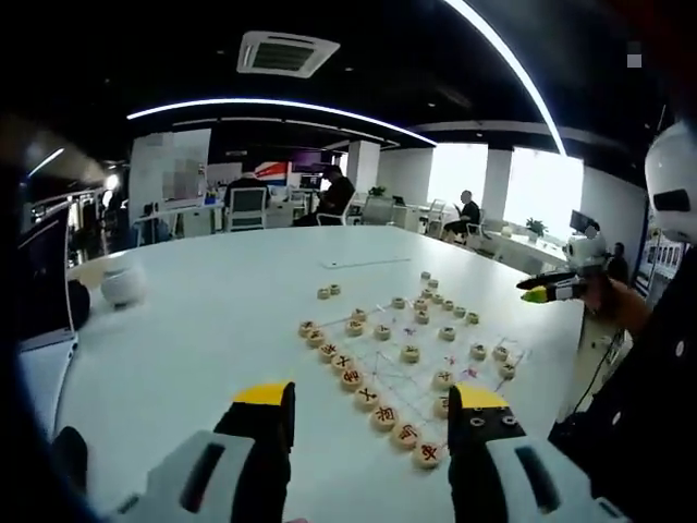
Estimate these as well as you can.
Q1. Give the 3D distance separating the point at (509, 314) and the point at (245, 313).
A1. Roughly 53 centimeters

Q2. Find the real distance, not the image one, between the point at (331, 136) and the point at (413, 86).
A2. Roughly 365 centimeters

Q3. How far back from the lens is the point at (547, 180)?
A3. Roughly 295 centimeters

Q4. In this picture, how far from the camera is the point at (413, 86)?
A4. Roughly 255 centimeters

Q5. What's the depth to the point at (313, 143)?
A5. Roughly 556 centimeters

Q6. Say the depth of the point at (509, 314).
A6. Roughly 44 centimeters

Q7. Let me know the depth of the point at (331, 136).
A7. Roughly 558 centimeters

